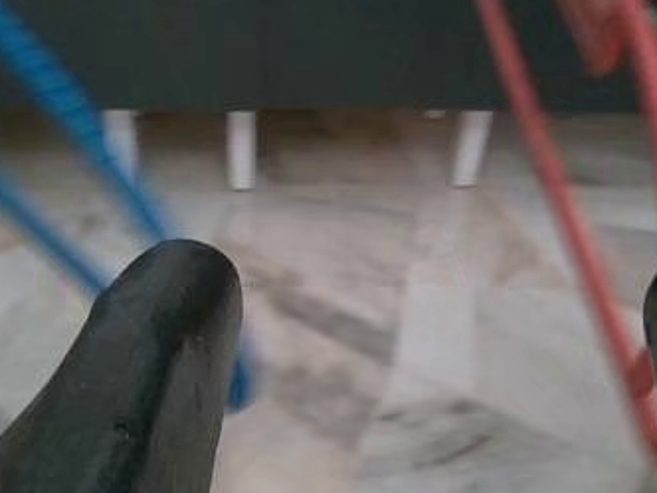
[request] Between point (440, 452) and point (331, 305), which is at greater depth?
[1] point (331, 305) [2] point (440, 452)
[reply] 1
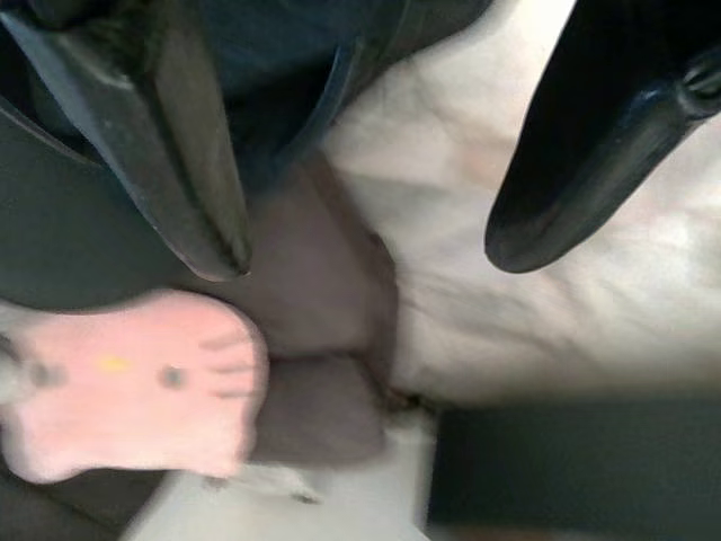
[request] Between point (110, 370) and point (700, 62), which is at greater depth?
[1] point (110, 370) [2] point (700, 62)
[reply] 1
